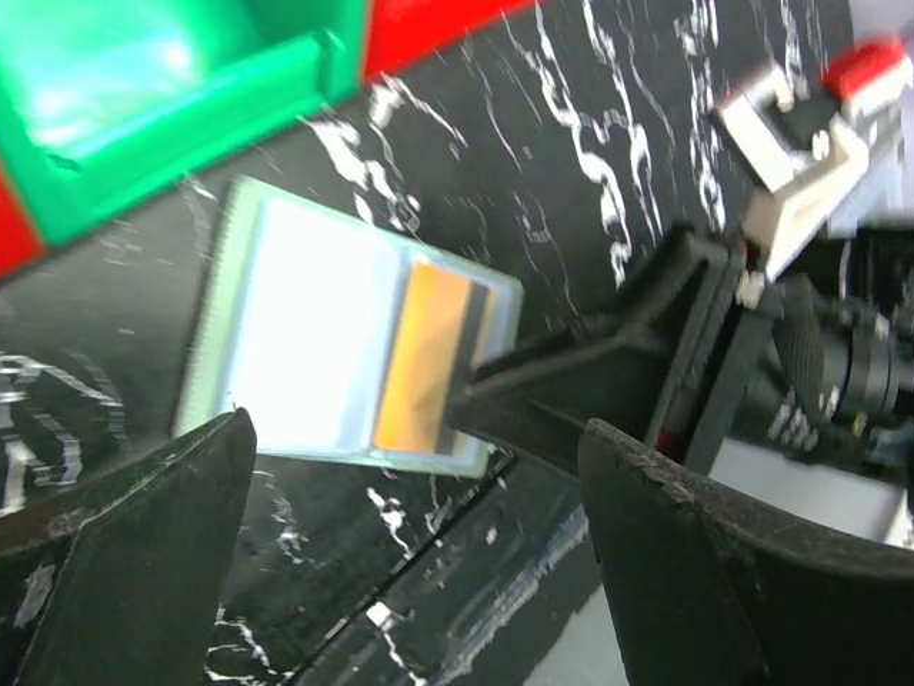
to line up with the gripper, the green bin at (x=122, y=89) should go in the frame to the right.
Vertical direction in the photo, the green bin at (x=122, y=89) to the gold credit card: down.
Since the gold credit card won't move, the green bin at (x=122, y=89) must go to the right in the image to meet it.
